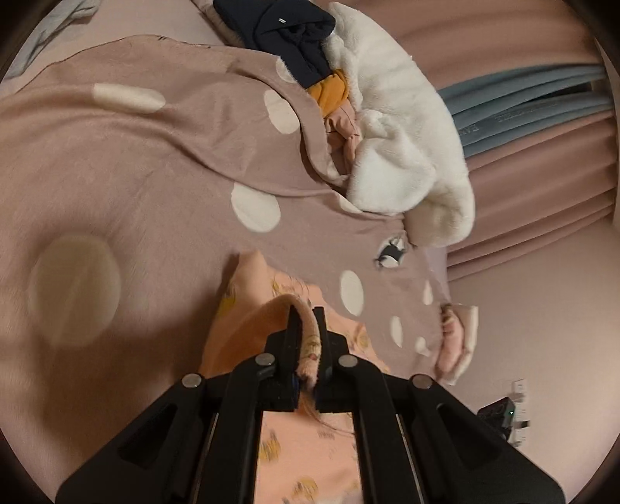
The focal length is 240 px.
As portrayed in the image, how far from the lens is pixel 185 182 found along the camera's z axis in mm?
167

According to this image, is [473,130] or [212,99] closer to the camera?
[212,99]

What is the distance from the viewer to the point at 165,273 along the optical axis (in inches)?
5.44

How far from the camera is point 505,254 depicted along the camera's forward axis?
1.279m

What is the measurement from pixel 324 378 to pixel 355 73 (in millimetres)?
435

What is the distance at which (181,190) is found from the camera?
16.3cm

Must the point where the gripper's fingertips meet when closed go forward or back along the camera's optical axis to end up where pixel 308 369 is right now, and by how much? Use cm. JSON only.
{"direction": "back", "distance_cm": 5.4}

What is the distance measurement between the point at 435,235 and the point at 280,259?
37.2 centimetres

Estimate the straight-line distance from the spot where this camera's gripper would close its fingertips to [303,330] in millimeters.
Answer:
33

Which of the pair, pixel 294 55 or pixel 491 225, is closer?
pixel 294 55

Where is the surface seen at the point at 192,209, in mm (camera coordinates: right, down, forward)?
(-93, -35, 169)

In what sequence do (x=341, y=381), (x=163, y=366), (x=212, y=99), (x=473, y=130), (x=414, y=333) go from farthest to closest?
(x=473, y=130) → (x=414, y=333) → (x=212, y=99) → (x=163, y=366) → (x=341, y=381)

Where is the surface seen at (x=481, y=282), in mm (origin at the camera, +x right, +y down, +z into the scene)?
(1251, 204, 1409)

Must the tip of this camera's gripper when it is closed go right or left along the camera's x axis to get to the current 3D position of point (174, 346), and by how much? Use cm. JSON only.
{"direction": "left", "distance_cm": 8.7}

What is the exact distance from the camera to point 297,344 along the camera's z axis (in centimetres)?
9.2

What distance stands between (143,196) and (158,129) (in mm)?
59

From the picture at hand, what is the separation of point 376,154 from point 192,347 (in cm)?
36.6

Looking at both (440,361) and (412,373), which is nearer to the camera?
(412,373)

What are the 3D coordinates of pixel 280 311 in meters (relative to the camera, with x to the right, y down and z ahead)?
(-0.015, 0.029, 0.119)

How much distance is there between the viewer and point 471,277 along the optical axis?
149.8 cm

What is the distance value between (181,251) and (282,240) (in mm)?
121

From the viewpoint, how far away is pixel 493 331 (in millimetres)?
1109

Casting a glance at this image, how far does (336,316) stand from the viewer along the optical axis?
29.5 centimetres

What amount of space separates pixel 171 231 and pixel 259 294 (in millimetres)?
79

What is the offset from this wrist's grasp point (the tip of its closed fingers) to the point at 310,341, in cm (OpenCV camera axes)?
(0.0, 0.0, -4.0)

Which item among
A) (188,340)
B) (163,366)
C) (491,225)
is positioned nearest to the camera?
(163,366)

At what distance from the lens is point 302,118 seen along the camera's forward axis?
0.898 ft
